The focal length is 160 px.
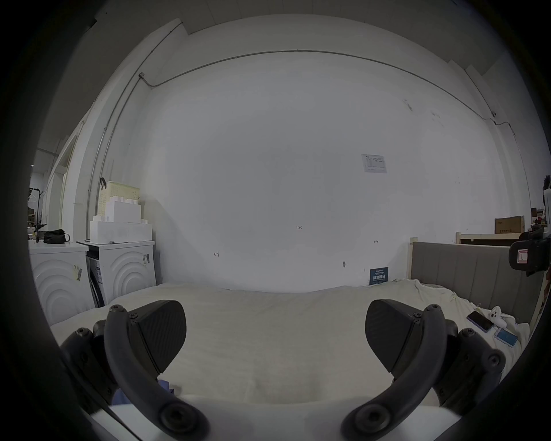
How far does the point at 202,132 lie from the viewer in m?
1.297

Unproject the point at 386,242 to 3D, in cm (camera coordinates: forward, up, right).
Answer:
(108.8, -17.0, 87.5)

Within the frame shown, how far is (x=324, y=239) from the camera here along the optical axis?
114.1 centimetres

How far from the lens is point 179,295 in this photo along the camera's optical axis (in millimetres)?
871

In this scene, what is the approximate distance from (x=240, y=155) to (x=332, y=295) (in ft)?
4.085

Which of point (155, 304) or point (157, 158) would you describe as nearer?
point (155, 304)

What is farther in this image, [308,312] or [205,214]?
[205,214]

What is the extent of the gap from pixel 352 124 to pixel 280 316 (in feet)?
5.080

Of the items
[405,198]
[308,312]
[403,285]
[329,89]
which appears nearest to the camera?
[308,312]

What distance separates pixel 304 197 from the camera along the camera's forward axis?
3.850 ft

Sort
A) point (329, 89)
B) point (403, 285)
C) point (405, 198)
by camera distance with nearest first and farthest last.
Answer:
point (403, 285) → point (405, 198) → point (329, 89)

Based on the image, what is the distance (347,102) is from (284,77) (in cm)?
69.9

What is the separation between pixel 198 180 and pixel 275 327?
1232mm

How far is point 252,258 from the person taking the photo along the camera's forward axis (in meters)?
1.177

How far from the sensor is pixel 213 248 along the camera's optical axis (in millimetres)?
1214

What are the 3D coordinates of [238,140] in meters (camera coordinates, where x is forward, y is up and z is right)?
(1.252, 0.687, -0.322)

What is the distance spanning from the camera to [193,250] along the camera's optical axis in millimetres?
1230

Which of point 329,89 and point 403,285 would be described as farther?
point 329,89

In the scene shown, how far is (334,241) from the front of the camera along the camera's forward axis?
3.714 ft

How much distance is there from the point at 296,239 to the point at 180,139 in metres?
1.463

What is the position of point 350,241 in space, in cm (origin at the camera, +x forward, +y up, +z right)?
(112.1, -15.1, 55.5)

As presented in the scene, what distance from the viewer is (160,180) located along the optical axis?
1.315m

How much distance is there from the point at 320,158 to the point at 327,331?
44.85 inches
